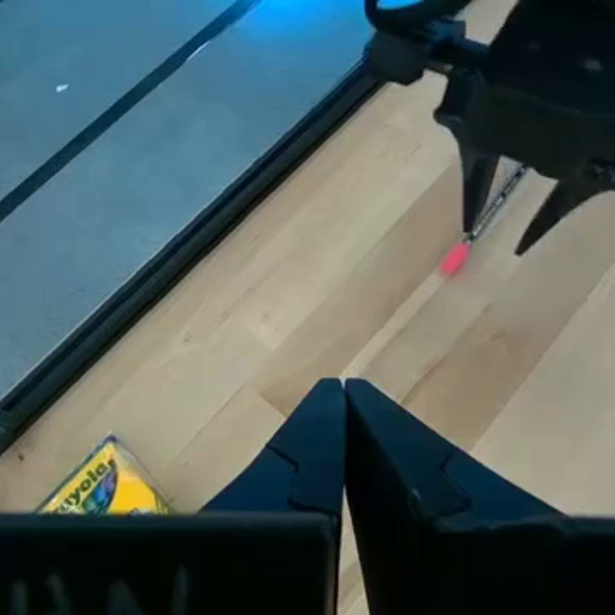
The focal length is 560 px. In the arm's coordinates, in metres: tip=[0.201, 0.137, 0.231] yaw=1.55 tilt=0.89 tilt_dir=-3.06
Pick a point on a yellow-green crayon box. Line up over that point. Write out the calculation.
Yellow-green crayon box: at (106, 487)
Going straight down, the gripper lands at: (366, 560)
Offset right in the picture ≈ -0.152 m
Offset up in the picture ≈ 0.040 m
Picture right, in the arm's axes = (cos(yaw), sin(yaw)) = (cos(1.55), sin(1.55)) = (0.021, 1.000)
Picture up, in the arm's axes = (-sin(yaw), cos(yaw)) = (-1.000, 0.021)
Move = offset right × picture right + offset up × picture up = -0.152 × (0.021, 1.000) + 0.040 × (-1.000, 0.021) = (-0.043, -0.151) m
New position = tip + move = (0.201, 0.137) + (-0.043, -0.151) = (0.158, -0.014) m
Length of the move = √((-0.043)² + (-0.151)²) = 0.157 m
Lined up to begin with (within 0.02 m)? 0.157 ≥ 0.02, so no
